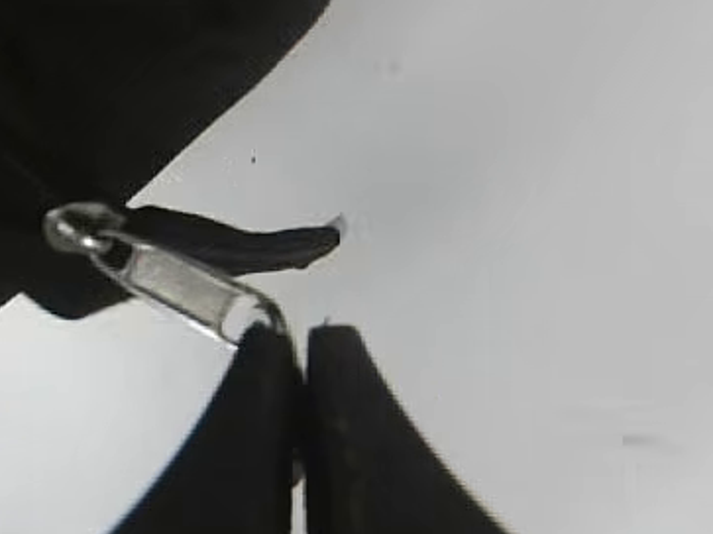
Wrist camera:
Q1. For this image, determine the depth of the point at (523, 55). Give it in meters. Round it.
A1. Approx. 0.35 meters.

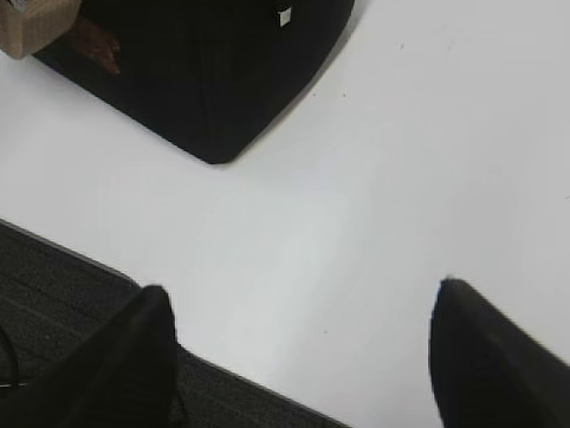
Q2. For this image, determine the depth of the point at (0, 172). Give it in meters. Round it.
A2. Approx. 0.38 meters.

